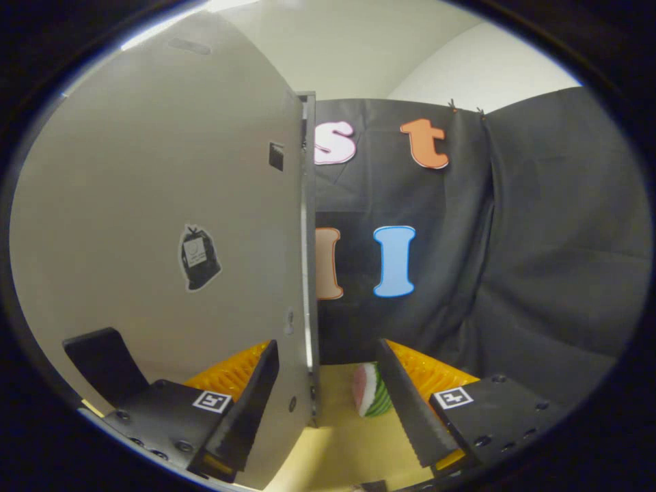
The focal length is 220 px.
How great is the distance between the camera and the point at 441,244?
78.1cm

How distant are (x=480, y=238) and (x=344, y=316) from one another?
662 mm

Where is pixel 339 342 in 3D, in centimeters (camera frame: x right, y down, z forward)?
(4.8, 45.5, 84.1)

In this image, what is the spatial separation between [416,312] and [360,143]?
79.4 centimetres

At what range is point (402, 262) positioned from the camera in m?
0.799

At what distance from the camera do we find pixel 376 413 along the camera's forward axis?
0.461 m

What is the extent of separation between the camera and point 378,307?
0.821 metres

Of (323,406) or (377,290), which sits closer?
(323,406)

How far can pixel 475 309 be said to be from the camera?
0.781m

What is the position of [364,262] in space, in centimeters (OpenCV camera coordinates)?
(13.4, 6.7, 80.9)

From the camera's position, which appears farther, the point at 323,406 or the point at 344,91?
the point at 344,91

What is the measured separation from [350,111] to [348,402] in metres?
1.240

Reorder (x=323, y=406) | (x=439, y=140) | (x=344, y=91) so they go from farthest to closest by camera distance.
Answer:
1. (x=344, y=91)
2. (x=439, y=140)
3. (x=323, y=406)

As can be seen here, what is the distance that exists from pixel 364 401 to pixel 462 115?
131.1 centimetres

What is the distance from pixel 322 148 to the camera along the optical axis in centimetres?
78.4

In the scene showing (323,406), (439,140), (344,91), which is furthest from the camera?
(344,91)

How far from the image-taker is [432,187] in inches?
30.12

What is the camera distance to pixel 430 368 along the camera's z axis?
0.095 meters

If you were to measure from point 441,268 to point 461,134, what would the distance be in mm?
664

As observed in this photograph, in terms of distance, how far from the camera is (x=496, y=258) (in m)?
0.708

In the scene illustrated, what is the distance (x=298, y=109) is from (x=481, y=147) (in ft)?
2.696

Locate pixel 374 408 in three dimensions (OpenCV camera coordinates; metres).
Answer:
(0.131, 0.531, 0.463)

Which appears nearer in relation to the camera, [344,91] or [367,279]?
[367,279]
